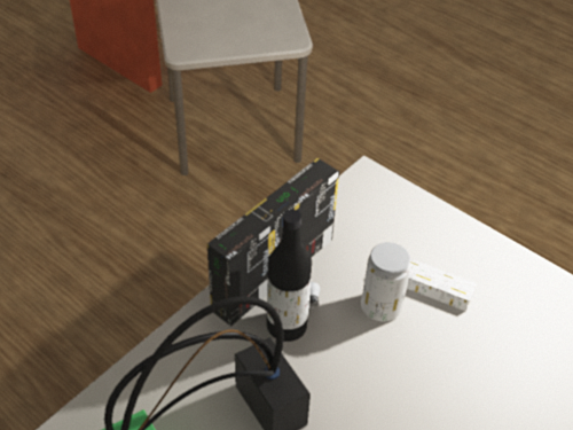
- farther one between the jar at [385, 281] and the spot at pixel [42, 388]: the spot at pixel [42, 388]
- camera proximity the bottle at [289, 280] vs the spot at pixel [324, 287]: the bottle at [289, 280]
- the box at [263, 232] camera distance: 4.9ft
